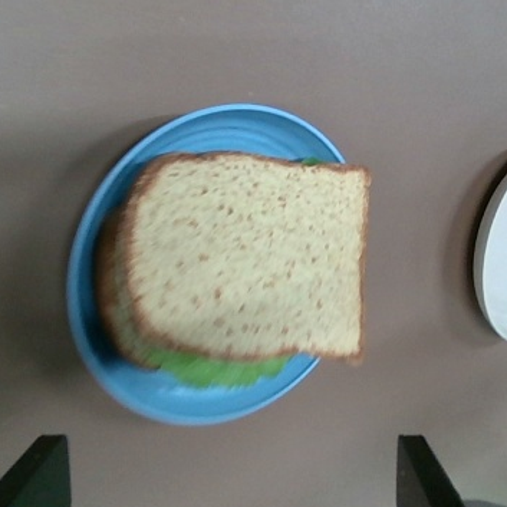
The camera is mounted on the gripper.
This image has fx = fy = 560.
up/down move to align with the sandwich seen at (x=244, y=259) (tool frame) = up: 4.1 cm
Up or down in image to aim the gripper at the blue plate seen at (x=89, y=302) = up
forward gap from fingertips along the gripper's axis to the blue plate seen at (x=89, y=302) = 14.3 cm
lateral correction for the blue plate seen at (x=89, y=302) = left: 8.9 cm
